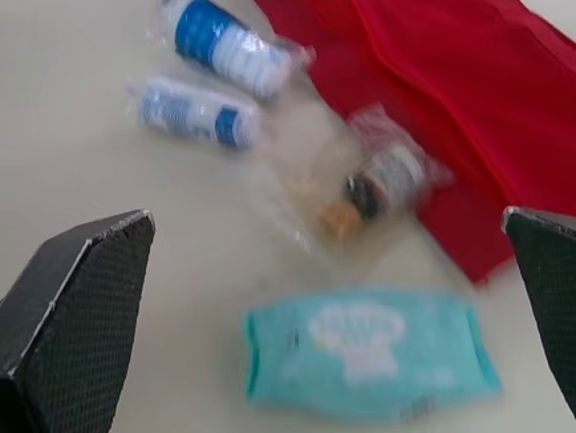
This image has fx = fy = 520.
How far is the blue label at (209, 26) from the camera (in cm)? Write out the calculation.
Actual size: about 3.5 cm
Edge pixels: (188, 58), (221, 9)
Apparent size = sqrt((221 - 188)^2 + (58 - 9)^2) = 59 px
Distance = focal length * actual size / apparent size = 520 * 3.5 / 59 = 30.8 cm
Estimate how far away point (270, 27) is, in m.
0.341
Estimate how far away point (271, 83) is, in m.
0.300
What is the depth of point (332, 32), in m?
0.332
